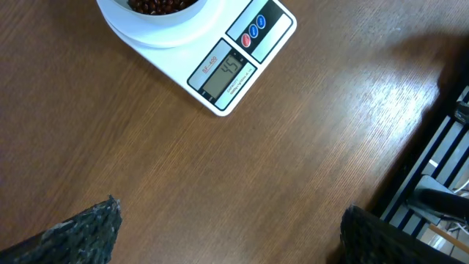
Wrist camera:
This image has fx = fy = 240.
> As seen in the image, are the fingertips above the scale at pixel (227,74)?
no
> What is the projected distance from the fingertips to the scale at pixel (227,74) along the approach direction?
213 millimetres
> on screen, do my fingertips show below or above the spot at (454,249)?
above
